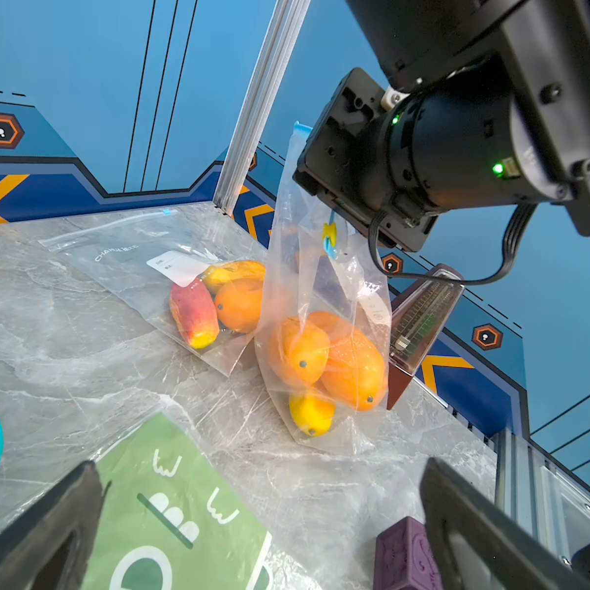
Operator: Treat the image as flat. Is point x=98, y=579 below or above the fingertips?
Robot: Below
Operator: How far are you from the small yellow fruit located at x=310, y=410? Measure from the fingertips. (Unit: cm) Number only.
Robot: 29.7
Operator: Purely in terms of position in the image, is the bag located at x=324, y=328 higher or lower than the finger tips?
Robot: Higher
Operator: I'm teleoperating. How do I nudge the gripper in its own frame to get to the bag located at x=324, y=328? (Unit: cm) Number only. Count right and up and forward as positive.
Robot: 6.4, -10.3, 23.0
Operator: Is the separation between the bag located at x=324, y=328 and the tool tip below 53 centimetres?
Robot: Yes
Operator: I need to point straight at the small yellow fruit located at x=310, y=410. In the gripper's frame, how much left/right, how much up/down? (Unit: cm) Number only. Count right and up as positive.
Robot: 5.4, -19.8
